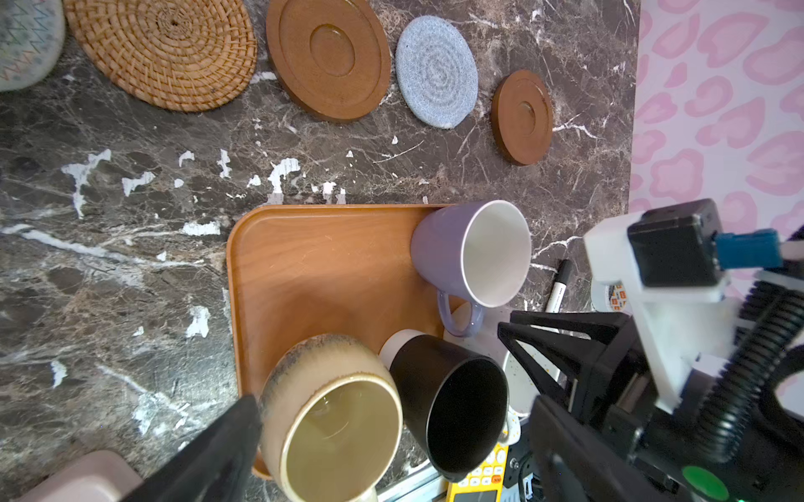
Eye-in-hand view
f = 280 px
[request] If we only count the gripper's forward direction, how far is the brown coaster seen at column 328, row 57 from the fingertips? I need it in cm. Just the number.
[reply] 23.0
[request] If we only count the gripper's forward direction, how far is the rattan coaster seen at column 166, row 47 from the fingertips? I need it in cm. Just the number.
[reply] 17.3
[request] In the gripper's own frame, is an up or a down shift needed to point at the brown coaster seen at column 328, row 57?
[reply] up
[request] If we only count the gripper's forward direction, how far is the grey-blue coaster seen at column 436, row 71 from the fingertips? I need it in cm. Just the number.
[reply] 28.6
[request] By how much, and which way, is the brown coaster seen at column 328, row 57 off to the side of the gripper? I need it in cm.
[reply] left by 5.2
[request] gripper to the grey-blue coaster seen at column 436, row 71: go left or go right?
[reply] right
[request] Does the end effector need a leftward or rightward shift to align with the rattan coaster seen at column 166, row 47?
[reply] left
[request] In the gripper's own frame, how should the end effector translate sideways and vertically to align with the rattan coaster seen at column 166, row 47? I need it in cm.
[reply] left by 15.3, up by 11.8
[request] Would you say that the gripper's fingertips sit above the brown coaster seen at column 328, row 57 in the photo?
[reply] no
